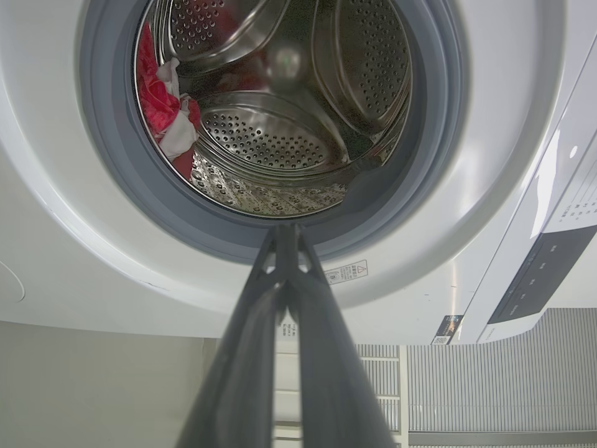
> Need depth of the surface at [67, 118] from the camera.
Options: 13.6 cm | 6.8 cm | 27.4 cm | 3.4 cm
27.4 cm
> Is the surface at [199, 265] less than 20 cm from the camera?
Options: Yes | No
No
> the camera and the surface at [155, 398] more than 140 cm apart?
Options: No | Yes
No
